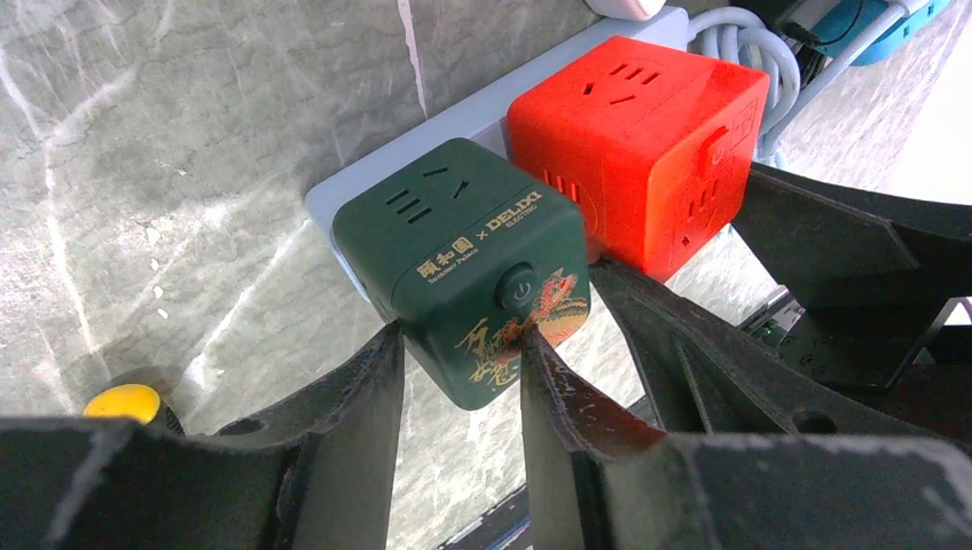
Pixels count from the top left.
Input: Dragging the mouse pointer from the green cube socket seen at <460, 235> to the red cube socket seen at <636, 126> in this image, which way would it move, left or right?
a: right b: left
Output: a
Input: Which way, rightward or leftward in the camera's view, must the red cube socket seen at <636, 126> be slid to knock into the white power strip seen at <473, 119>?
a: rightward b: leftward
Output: b
